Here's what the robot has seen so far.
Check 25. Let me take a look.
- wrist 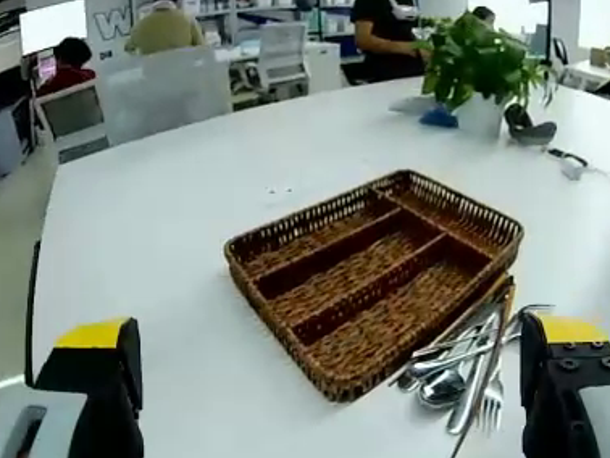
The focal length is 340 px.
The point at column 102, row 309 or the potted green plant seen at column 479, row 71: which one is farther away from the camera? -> The potted green plant seen at column 479, row 71
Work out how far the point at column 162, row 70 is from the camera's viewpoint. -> 1.011 metres
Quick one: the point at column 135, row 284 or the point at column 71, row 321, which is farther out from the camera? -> The point at column 135, row 284
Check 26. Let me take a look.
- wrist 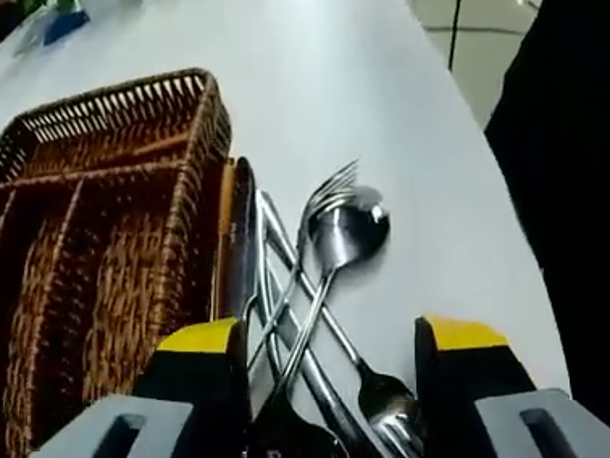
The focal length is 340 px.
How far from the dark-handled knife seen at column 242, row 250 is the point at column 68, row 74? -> 0.424 metres
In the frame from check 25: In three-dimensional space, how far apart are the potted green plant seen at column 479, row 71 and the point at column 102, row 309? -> 0.884 metres
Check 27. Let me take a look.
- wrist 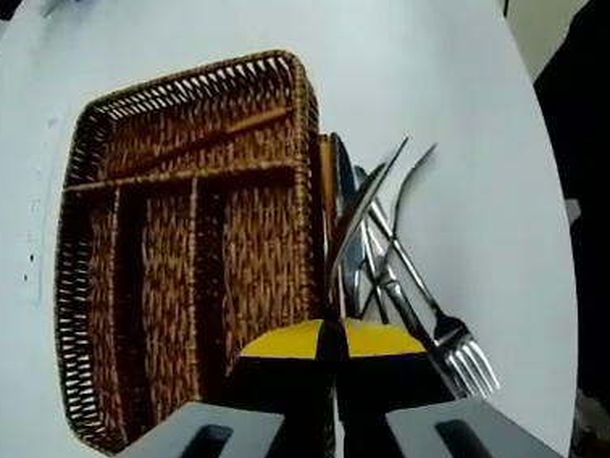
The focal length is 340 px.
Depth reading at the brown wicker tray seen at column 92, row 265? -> 0.306 metres
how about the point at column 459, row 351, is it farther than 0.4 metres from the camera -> Nope
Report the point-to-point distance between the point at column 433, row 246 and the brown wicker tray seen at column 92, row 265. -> 0.324 metres
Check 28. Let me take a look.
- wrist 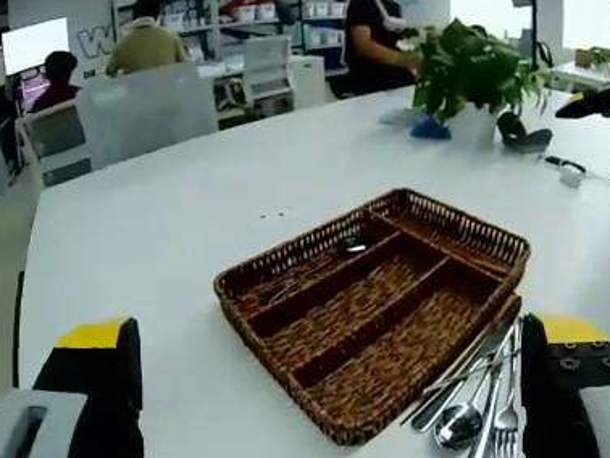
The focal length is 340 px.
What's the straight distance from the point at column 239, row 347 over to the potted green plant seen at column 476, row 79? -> 0.721 metres
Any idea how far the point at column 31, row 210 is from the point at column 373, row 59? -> 3.040 metres
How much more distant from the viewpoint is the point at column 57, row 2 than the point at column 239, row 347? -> 3.011 metres
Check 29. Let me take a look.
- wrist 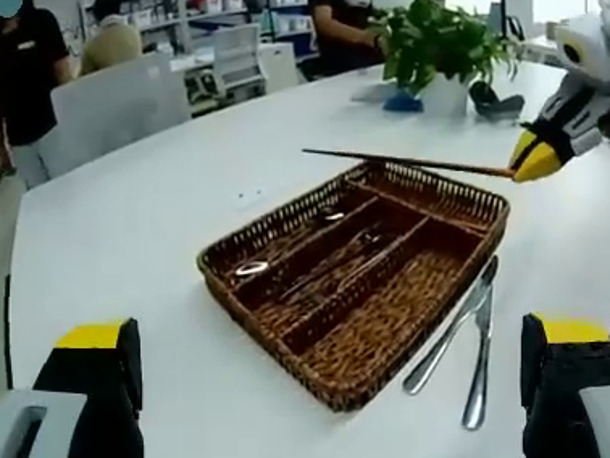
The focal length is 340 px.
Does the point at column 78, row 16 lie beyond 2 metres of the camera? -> Yep
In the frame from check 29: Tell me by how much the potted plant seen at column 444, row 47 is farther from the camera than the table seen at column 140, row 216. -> 0.089 metres
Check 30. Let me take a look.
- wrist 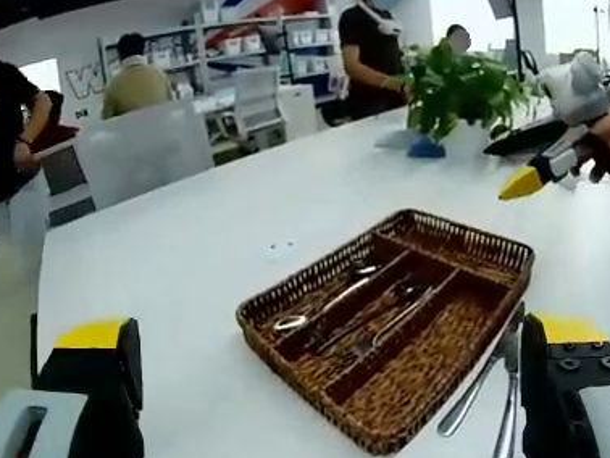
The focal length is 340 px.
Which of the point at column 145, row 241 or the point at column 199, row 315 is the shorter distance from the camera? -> The point at column 199, row 315
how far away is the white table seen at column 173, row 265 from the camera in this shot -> 0.612 metres
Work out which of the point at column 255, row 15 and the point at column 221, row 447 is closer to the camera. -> The point at column 221, row 447
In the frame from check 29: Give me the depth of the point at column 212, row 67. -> 2.623 metres
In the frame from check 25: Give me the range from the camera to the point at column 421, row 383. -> 0.297 metres
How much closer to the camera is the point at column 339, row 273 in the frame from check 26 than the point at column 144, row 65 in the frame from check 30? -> 1.821 metres
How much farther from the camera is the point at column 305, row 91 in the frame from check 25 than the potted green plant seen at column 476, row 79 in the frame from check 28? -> 2.422 metres
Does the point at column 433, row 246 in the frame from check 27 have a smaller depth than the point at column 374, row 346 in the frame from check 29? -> Yep
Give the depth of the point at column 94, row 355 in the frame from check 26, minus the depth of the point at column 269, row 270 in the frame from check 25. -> -0.248 metres
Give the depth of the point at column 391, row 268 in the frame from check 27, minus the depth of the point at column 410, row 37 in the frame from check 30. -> -4.976 metres
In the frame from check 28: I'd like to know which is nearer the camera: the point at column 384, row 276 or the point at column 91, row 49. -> The point at column 384, row 276
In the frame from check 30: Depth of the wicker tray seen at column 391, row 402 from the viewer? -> 0.316 metres
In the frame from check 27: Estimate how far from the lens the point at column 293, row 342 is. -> 0.100 metres
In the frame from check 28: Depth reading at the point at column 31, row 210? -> 2.345 metres
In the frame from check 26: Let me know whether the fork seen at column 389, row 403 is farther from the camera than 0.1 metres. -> Yep
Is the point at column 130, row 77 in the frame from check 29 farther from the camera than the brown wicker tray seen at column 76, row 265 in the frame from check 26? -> Yep
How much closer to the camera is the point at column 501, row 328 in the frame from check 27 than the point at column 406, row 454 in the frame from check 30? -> 0.046 metres
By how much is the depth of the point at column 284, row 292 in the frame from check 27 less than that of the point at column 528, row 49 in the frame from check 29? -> 2.259 metres
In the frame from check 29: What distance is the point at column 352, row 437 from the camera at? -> 0.249 metres
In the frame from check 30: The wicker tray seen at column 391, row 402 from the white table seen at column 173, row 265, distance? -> 0.461 metres
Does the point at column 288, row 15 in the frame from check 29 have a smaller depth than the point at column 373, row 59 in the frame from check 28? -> Nope
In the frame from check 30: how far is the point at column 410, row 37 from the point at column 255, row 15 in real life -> 2.843 metres
